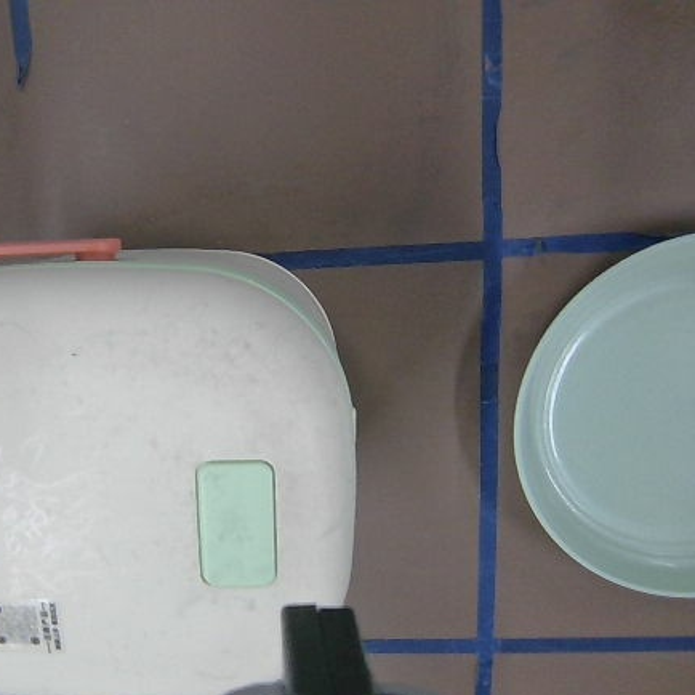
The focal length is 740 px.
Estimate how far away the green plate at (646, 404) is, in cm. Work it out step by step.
Real size ~ 19.1 cm
Edge pixels: (642, 252), (642, 590)
Size in pixels = 590 - 252 = 338 px
Distance = focal length * real size / size in pixels = 740 * 19.1 / 338 = 41.8 cm
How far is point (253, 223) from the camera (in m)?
0.41
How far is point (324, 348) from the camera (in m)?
0.26
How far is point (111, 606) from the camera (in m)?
0.26
